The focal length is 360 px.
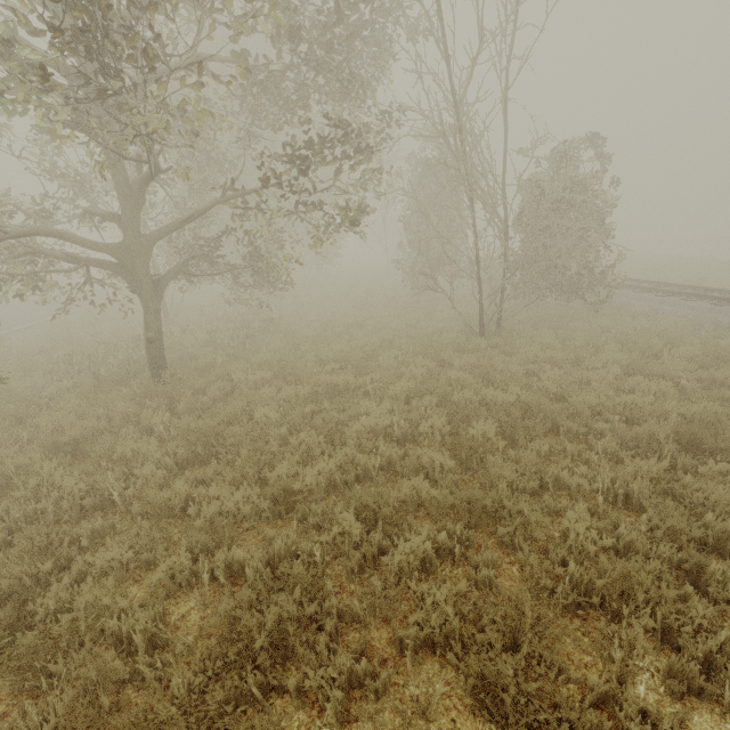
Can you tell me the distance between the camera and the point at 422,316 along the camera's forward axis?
13258 millimetres

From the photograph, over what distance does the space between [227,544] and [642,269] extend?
1105 inches

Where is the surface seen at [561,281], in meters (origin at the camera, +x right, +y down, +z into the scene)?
(6.96, -2.96, 12.91)

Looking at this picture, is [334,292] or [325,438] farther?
[334,292]

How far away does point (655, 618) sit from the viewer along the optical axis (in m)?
3.13

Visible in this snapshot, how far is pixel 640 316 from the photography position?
1252cm

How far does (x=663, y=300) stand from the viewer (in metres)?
13.4

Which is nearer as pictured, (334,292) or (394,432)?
(394,432)

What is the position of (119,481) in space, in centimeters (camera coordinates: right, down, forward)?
(-336, 160, 499)

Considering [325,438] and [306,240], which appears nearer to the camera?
[325,438]

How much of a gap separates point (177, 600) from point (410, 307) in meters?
14.1

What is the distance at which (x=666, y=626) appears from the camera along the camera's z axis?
3.09 m

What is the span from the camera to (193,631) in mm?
3273

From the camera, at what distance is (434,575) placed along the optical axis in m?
3.87

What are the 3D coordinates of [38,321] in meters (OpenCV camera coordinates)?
(-15.19, -2.04, 16.97)

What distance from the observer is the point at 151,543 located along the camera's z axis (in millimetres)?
4176

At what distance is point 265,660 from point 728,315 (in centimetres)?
1510

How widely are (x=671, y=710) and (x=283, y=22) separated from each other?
769cm

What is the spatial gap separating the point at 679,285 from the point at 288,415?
56.2 ft

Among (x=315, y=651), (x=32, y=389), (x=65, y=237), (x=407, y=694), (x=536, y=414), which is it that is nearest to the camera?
(x=407, y=694)

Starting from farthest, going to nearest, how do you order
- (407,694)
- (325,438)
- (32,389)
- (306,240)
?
(306,240) > (32,389) > (325,438) > (407,694)

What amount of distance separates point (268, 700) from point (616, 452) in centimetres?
537

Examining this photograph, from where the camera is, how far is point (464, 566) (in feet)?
13.0
